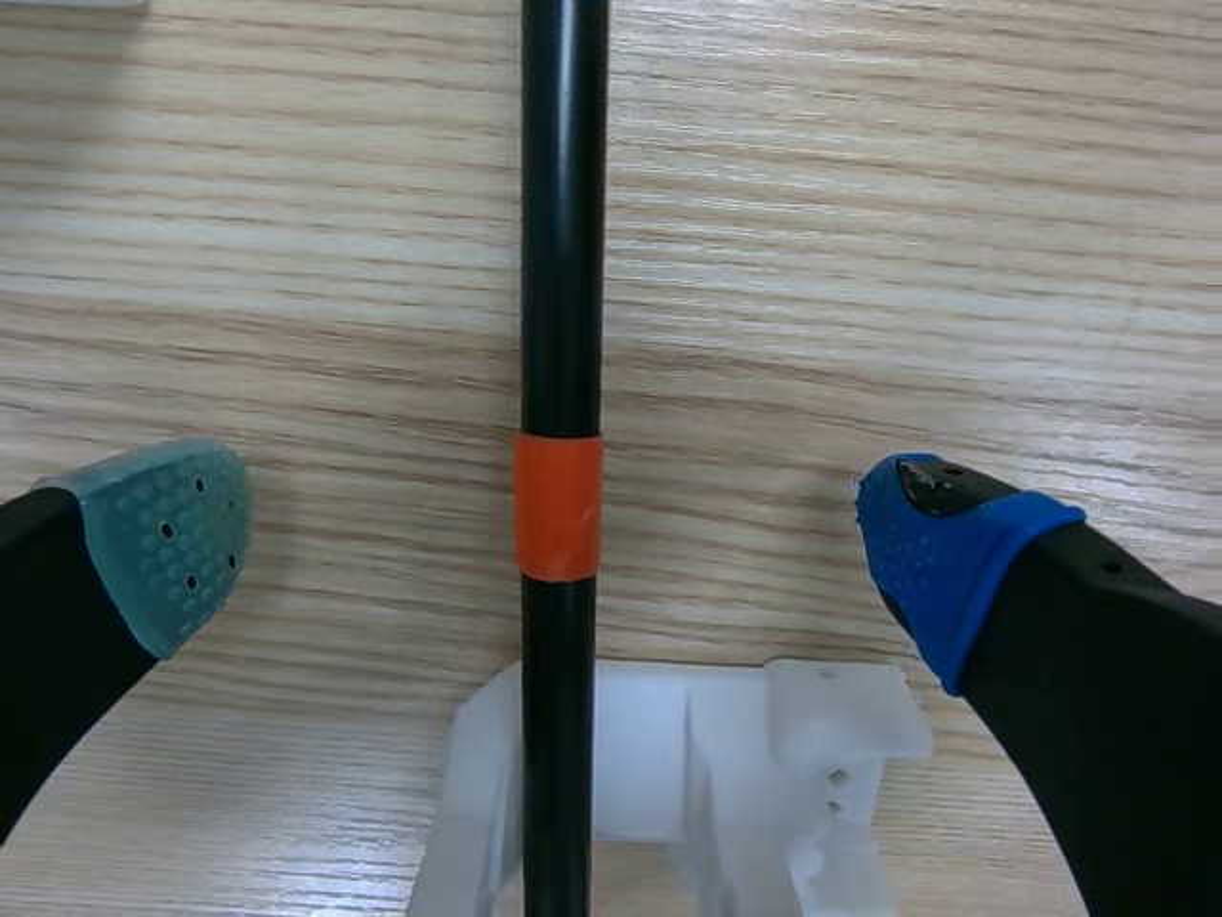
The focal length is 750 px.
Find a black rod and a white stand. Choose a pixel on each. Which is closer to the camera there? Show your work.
Black rod: pixel (558, 472), depth ≈ 10.7 cm
White stand: pixel (749, 768), depth ≈ 12.9 cm
Depths: 10.7 < 12.9
Closer: black rod
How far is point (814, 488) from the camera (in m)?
0.138
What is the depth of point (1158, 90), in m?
0.117
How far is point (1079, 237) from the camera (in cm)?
12.4
